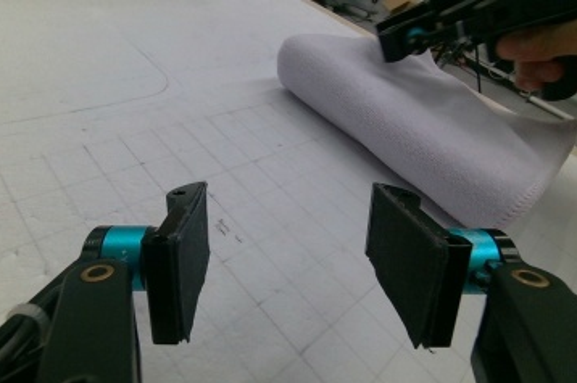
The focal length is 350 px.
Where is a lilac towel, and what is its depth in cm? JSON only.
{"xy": [481, 156], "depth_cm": 19.9}
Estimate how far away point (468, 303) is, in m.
0.172
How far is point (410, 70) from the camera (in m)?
0.266
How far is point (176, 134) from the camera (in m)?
0.208
